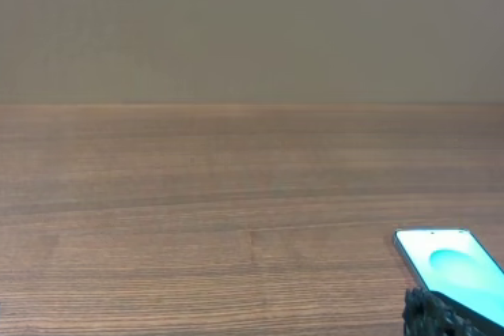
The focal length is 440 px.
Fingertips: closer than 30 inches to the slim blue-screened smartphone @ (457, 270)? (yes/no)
yes
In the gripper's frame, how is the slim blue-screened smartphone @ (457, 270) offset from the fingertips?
7.8 inches to the right; 6.4 inches down; 7.9 inches forward
